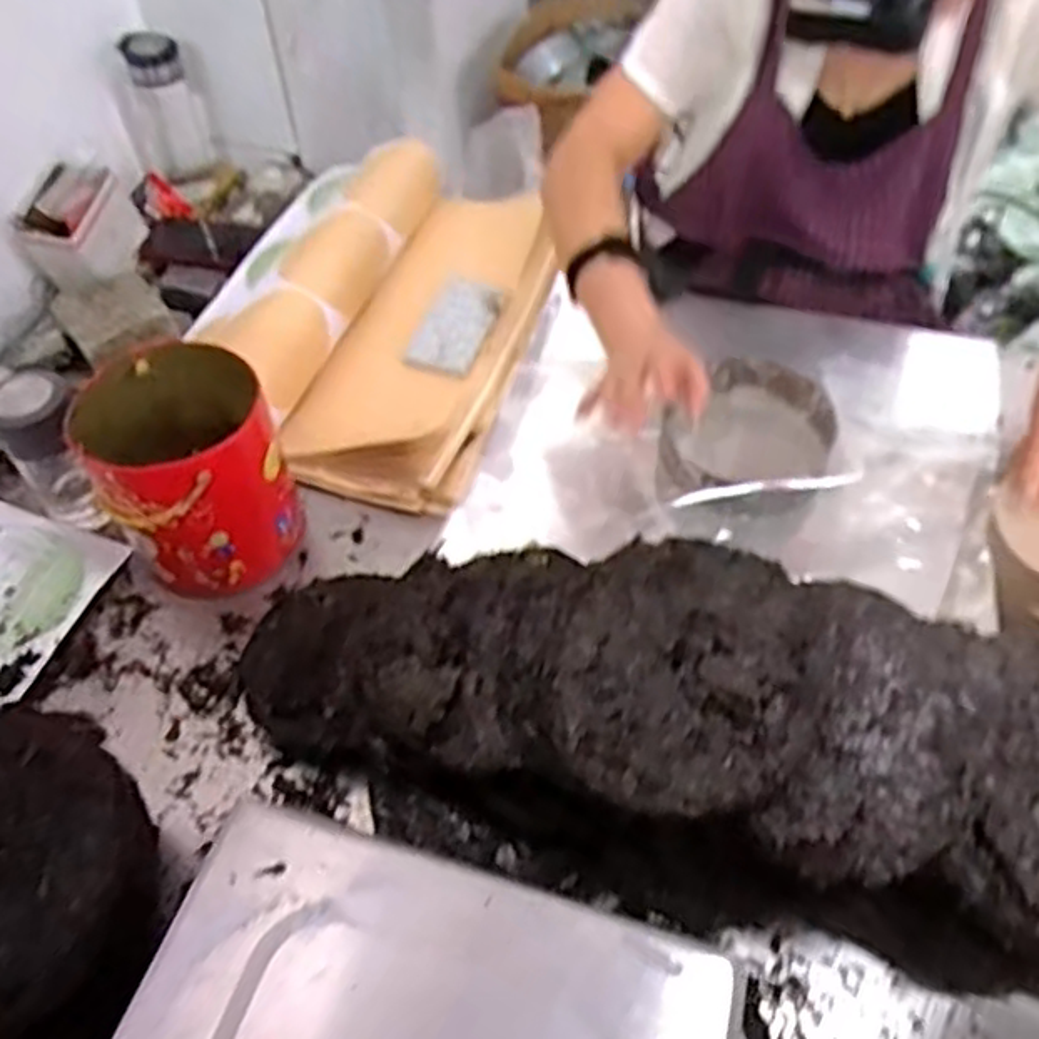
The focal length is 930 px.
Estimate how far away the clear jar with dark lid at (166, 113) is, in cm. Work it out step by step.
Endpoints: (149, 30), (185, 176)
Actual span ≈ 17.9 cm
Span in the image = √((185 − 149)² + (176 − 30)²) = 150 px
Distance from the camera = focal length × actual span / span in the image = 930 × 17.9 / 150 = 111.0 cm
